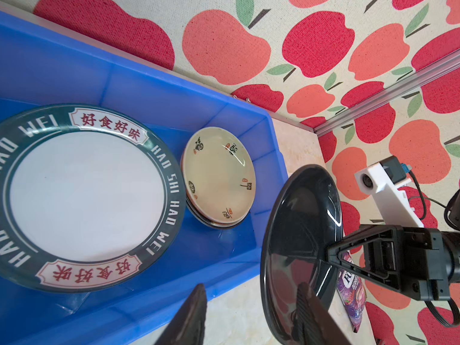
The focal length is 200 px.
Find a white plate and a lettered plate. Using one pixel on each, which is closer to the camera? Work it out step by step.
White plate: pixel (217, 168), depth ≈ 35.1 cm
Lettered plate: pixel (77, 206), depth ≈ 20.2 cm
Comparison: 20.2 < 35.1
Answer: lettered plate
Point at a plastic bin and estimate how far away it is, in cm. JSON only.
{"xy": [31, 66], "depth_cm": 18.0}
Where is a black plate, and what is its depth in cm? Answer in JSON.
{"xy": [306, 226], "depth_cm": 21.5}
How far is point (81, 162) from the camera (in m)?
0.214
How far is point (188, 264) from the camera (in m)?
0.288
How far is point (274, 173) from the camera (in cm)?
36.9
